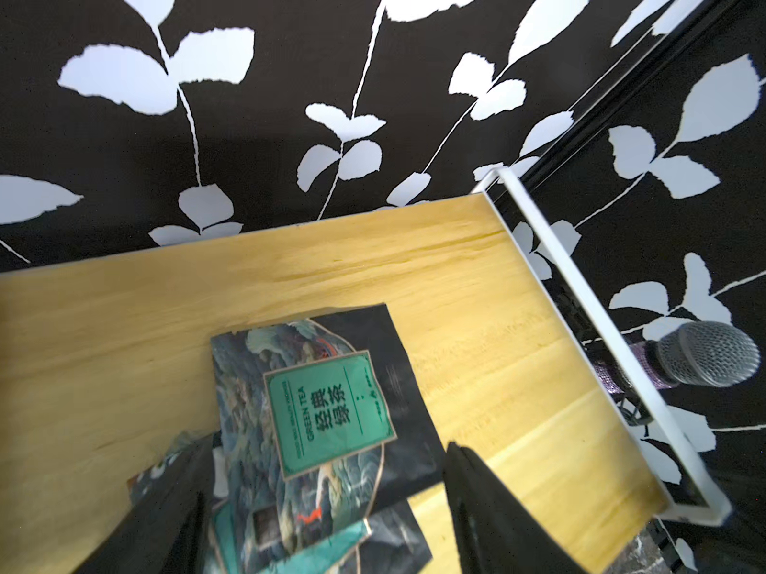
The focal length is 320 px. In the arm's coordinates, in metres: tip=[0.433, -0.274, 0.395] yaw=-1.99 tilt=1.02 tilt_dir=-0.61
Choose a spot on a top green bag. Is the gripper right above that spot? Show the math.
Top green bag: pixel (327, 412)
Spot straight below the gripper: (317, 464)
Offset right in the picture ≈ 0.003 m
Offset up in the picture ≈ 0.018 m
Picture right, in the arm's axes = (cos(yaw), sin(yaw)) = (cos(-1.99), sin(-1.99)) = (-0.407, -0.913)
Picture up, in the arm's axes = (-sin(yaw), cos(yaw)) = (0.913, -0.407)
Move = offset right × picture right + offset up × picture up = 0.003 × (-0.407, -0.913) + 0.018 × (0.913, -0.407) = (0.015, -0.010) m
New position = tip + move = (0.433, -0.274) + (0.015, -0.010) = (0.448, -0.284) m
Length of the move = √(0.015² + (-0.010)²) = 0.018 m
Lined up (within 0.02 m)? 0.018 < 0.02, so yes
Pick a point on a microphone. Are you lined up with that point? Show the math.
Microphone: pixel (706, 353)
Spot straight below the gripper: (317, 464)
Offset right in the picture ≈ 0.323 m
Offset up in the picture ≈ 0.074 m
Picture right, in the arm's axes = (cos(yaw), sin(yaw)) = (cos(-1.99), sin(-1.99)) = (-0.407, -0.913)
Picture up, in the arm's axes = (-sin(yaw), cos(yaw)) = (0.913, -0.407)
Move = offset right × picture right + offset up × picture up = 0.323 × (-0.407, -0.913) + 0.074 × (0.913, -0.407) = (-0.064, -0.325) m
New position = tip + move = (0.433, -0.274) + (-0.064, -0.325) = (0.369, -0.599) m
Length of the move = √((-0.064)² + (-0.325)²) = 0.331 m
Lined up (within 0.02 m)? 0.331 ≥ 0.02, so no
